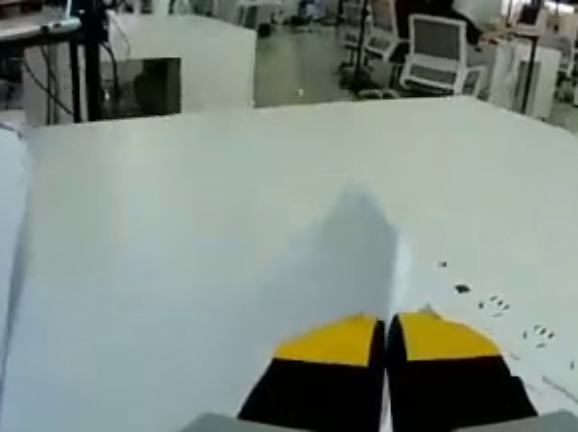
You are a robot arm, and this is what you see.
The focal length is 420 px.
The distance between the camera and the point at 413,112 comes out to 0.754 m.
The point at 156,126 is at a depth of 0.601 m.
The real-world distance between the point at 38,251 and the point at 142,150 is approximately 0.238 m.
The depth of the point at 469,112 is 0.783 m.
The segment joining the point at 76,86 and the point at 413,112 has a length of 1.343 m.
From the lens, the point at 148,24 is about 2.346 m away.
